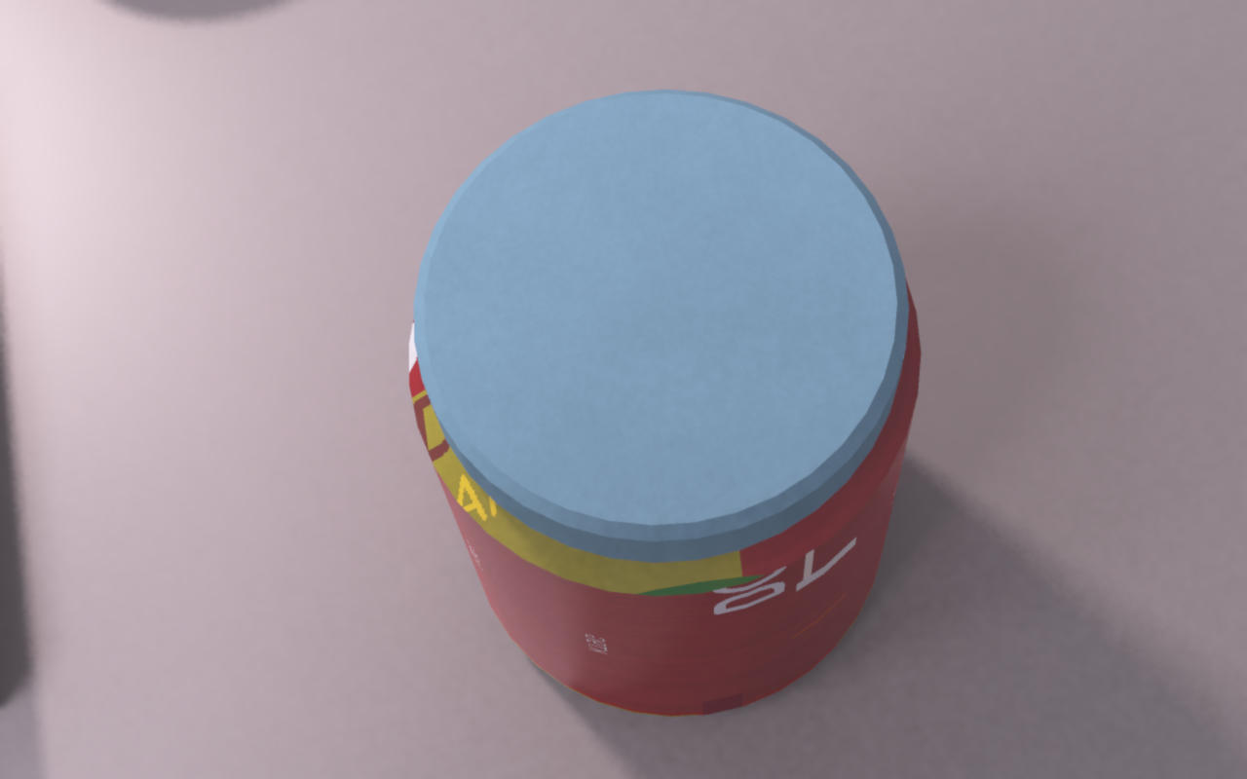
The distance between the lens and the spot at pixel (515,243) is 32.8 cm.
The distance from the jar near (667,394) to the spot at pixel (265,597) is 14.3 cm.
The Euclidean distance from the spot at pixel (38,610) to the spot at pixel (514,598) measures 12.2 cm.
